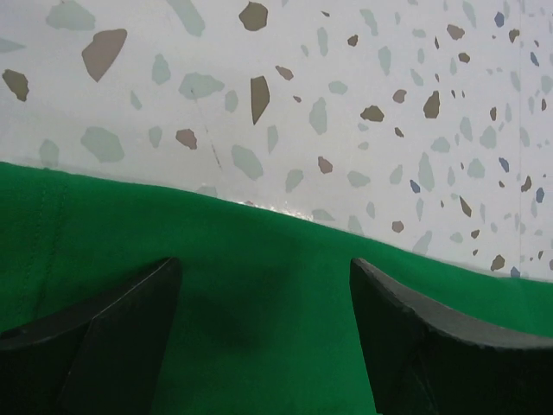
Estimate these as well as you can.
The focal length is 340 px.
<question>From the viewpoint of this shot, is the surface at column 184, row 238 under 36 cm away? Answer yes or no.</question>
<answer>yes</answer>
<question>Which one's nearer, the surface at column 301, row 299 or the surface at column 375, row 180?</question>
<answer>surface at column 301, row 299</answer>
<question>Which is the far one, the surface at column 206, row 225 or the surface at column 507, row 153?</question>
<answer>surface at column 507, row 153</answer>
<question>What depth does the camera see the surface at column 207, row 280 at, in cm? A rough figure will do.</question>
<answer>16</answer>
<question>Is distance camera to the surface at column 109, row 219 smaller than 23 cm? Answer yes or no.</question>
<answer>yes</answer>
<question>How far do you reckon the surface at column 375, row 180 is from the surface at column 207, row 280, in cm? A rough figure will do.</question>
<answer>12</answer>
